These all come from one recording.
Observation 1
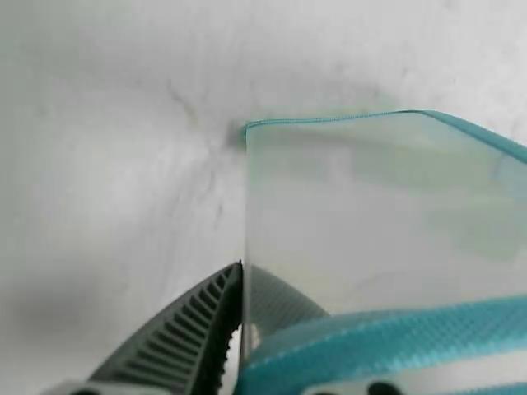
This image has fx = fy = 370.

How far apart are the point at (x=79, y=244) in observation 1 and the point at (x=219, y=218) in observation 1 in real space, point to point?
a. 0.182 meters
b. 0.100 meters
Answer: b. 0.100 meters
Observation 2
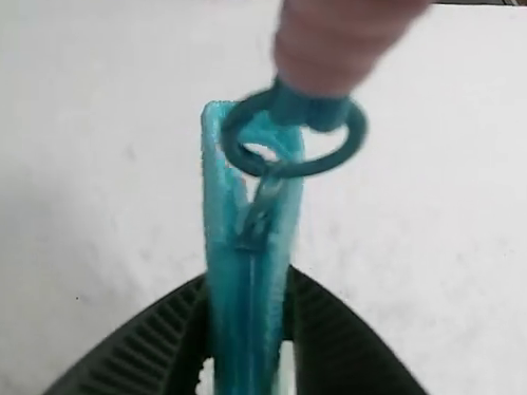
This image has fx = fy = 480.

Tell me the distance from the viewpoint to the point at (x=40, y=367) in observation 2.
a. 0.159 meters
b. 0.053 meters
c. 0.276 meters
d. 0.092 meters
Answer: c. 0.276 meters
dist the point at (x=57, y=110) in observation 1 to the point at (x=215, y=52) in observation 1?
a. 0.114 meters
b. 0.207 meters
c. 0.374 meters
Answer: a. 0.114 meters
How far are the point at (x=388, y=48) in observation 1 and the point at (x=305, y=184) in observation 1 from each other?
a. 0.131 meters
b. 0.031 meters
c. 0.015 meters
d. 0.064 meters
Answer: a. 0.131 meters
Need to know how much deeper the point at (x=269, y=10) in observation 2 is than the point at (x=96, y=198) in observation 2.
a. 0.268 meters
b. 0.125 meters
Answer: b. 0.125 meters
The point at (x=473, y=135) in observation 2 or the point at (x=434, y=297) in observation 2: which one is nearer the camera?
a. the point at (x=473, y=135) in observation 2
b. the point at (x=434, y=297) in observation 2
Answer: b. the point at (x=434, y=297) in observation 2
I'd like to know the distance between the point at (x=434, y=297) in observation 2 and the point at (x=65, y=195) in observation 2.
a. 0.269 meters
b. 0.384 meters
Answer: a. 0.269 meters
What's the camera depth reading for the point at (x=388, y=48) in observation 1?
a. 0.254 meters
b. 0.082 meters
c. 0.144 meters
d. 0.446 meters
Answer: a. 0.254 meters
